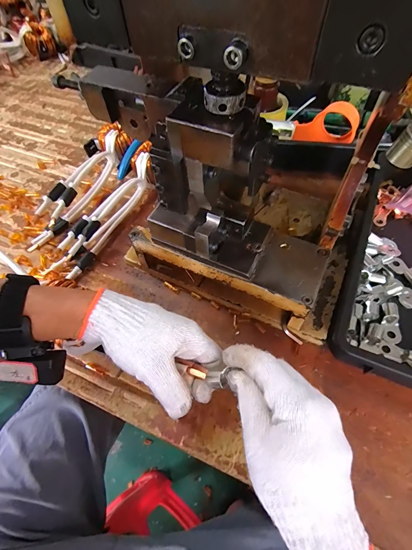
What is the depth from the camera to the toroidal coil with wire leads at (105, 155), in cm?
51.7
